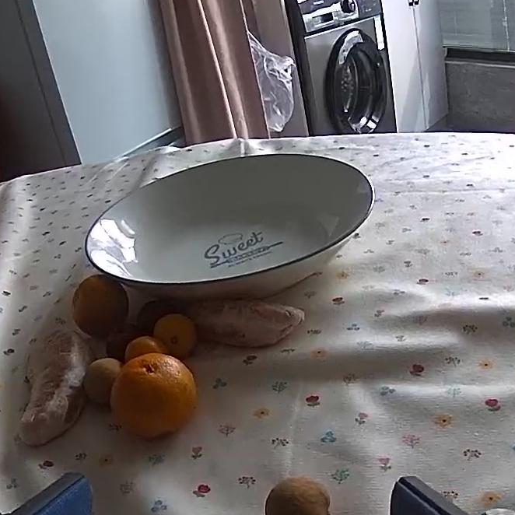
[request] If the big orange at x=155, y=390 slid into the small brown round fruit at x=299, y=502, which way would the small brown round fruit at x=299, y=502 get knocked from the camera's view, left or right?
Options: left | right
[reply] right
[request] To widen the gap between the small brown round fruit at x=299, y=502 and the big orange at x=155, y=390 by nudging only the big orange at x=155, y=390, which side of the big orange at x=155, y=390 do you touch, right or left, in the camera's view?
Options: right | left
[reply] right
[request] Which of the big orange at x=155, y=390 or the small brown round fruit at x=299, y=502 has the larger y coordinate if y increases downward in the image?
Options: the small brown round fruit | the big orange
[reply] the small brown round fruit
